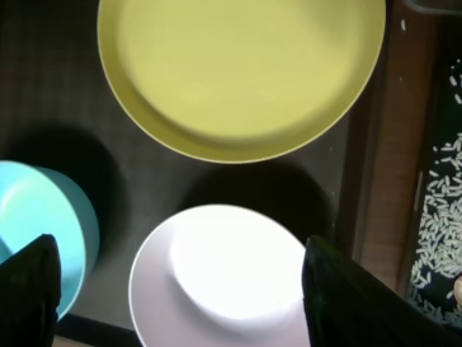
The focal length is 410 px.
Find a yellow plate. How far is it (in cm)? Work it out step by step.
Position in the image: (244, 3)
Edges: (98, 28), (383, 28)
Size in the image = 383 - 98 = 285 px
Actual size ≈ 18.5 cm
Depth = focal length * actual size / size in the image = 410 * 18.5 / 285 = 26.6 cm
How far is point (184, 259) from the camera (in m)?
0.289
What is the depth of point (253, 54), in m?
0.279
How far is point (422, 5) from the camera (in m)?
0.253
